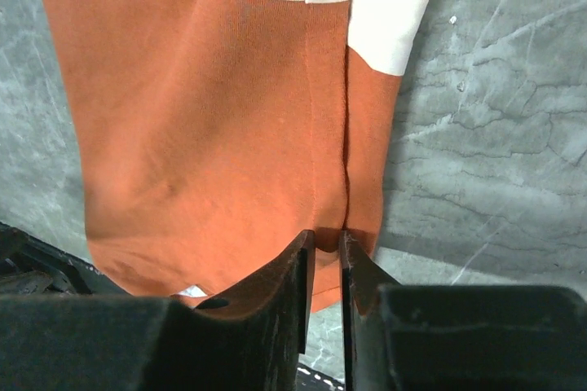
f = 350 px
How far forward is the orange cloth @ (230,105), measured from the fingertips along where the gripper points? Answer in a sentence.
In the pointing direction, the distance still to close between the jaws and the orange cloth @ (230,105) is 0.032 m.
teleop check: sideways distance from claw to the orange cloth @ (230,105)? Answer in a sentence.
The TCP must translate sideways to align with the orange cloth @ (230,105), by 0.037 m to the left.
